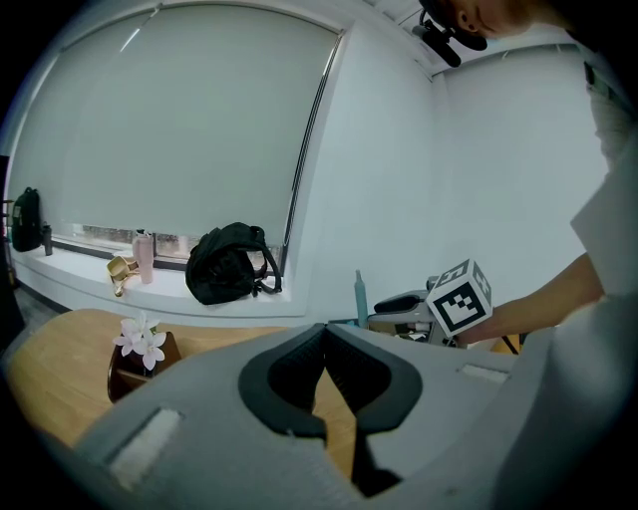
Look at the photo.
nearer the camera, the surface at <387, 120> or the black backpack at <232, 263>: the black backpack at <232, 263>
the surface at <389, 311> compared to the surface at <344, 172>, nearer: the surface at <389, 311>
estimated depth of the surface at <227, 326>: 66 centimetres
